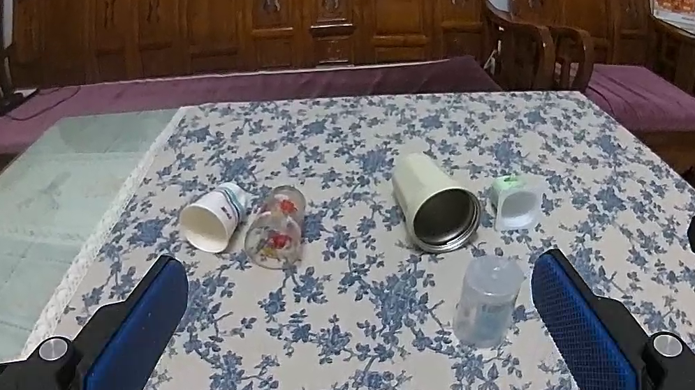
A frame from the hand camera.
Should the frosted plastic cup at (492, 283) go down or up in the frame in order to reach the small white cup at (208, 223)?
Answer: Up
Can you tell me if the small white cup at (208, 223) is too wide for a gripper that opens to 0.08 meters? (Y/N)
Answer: N
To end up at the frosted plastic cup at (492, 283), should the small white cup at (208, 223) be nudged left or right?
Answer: Right
